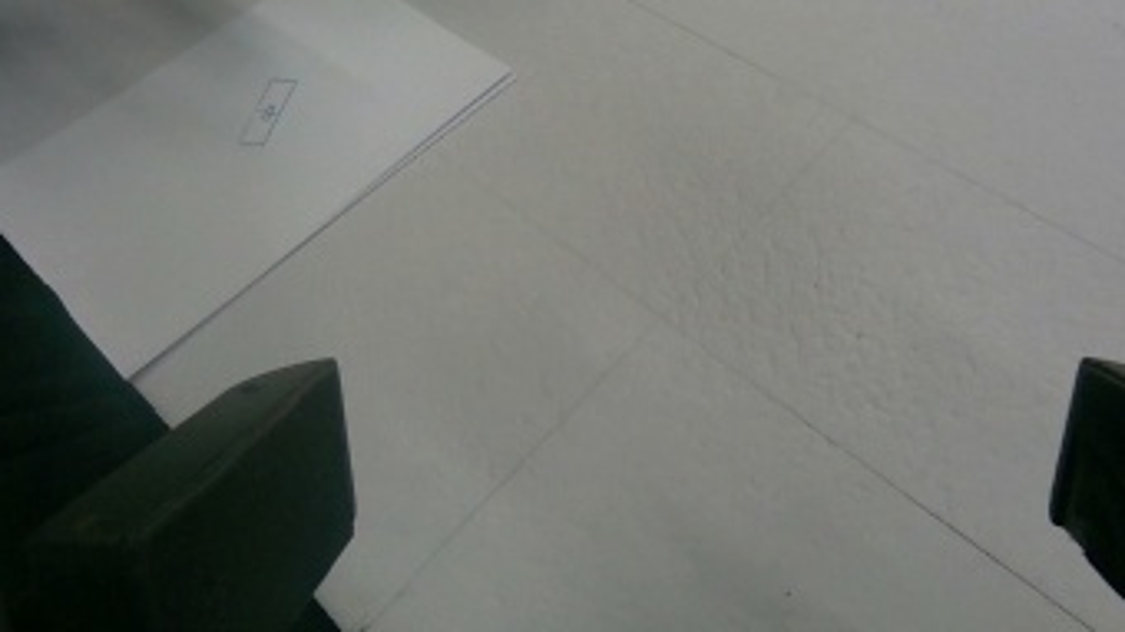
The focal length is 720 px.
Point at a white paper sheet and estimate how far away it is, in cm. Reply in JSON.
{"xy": [153, 206], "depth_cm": 22.5}
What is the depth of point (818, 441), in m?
0.176
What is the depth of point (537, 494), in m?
0.175
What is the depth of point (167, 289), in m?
0.210
